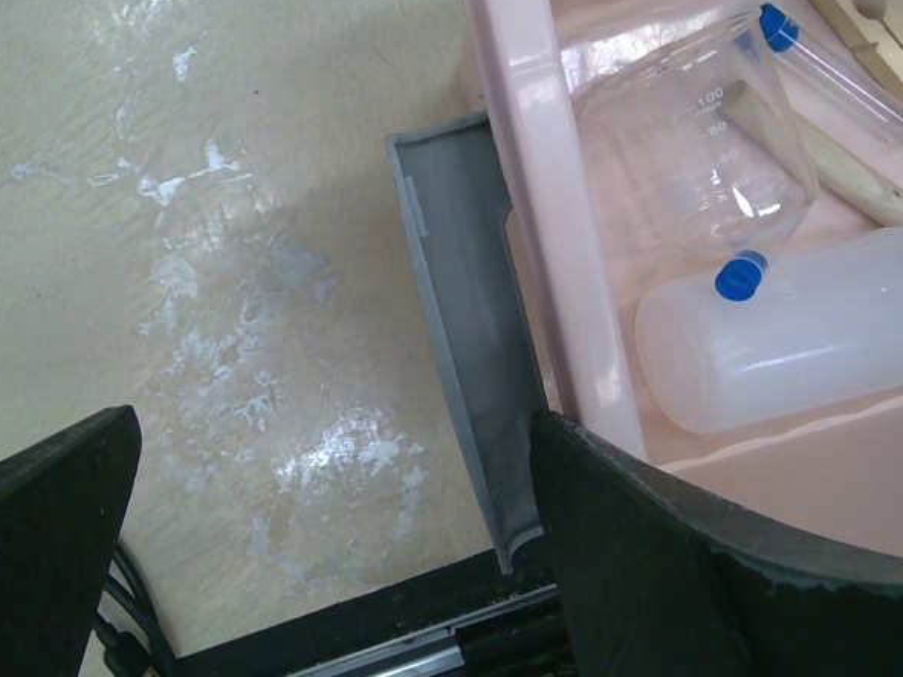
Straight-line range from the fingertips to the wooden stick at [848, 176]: 9.6 inches.
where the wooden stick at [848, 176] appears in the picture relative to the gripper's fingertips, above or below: Above.
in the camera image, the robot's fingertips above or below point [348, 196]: Below.
